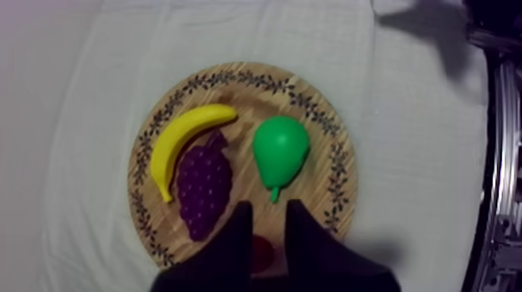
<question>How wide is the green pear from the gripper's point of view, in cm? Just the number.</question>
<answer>6.5</answer>
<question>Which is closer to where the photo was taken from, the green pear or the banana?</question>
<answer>green pear</answer>
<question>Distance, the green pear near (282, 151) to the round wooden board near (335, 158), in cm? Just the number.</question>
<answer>7.4</answer>
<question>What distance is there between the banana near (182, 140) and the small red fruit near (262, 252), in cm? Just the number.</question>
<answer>18.1</answer>
